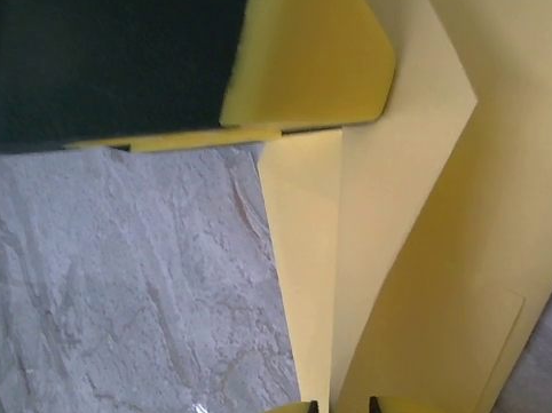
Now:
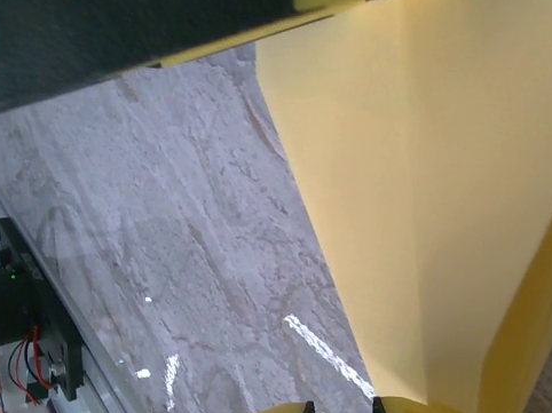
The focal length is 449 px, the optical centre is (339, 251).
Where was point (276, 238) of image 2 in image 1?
[236, 304]
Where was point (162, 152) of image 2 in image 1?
[135, 211]
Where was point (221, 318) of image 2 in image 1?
[159, 377]
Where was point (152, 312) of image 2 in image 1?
[78, 367]
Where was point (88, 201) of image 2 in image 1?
[35, 246]
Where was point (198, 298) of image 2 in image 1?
[138, 355]
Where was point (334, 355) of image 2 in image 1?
out of view
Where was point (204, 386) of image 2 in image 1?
out of view
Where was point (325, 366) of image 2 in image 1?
out of view
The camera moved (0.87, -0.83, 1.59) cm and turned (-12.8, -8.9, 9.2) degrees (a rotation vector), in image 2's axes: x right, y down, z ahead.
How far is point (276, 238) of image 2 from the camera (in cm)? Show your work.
In image 1: (236, 304)
Lens distortion: small
Corrected for the turn = (236, 304) rotated by (12.8, 8.9, -9.2) degrees = (309, 213)
Disparity in x = 309 − 276 = 33 px
Pixels from centre = 309 − 339 = -30 px
Depth = (focal length × move right − pixels from centre × move ahead) / disparity = (449 × 0.87 − (-30) × 1.59) / 33 = (390.63 − (-47.7)) / 33 = 438.33 / 33 = 13.3 cm
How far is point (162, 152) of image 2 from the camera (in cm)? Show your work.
In image 1: (135, 211)
Lens distortion: small
Corrected for the turn = (135, 211) rotated by (12.8, 8.9, -9.2) degrees = (197, 139)
Disparity in x = 197 − 162 = 35 px
Pixels from centre = 197 − 339 = -142 px
Depth = (focal length × move right − pixels from centre × move ahead) / disparity = (449 × 0.87 − (-142) × 1.59) / 35 = (390.63 − (-225.78)) / 35 = 616.41 / 35 = 17.6 cm
